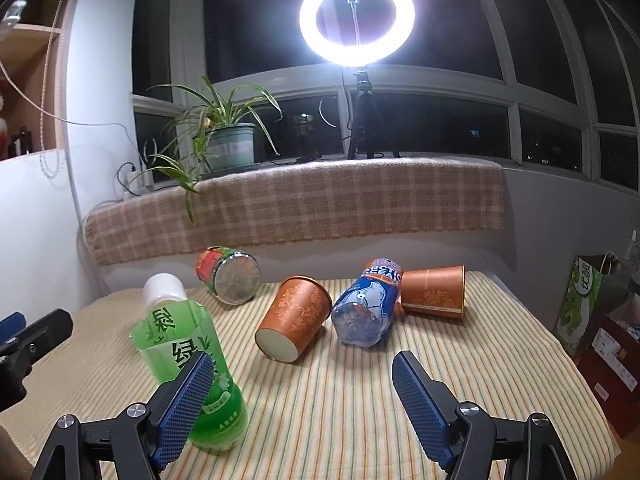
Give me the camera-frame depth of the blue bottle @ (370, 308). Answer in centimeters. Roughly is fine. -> 28 centimeters
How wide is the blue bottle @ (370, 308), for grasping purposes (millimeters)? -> 62 millimeters
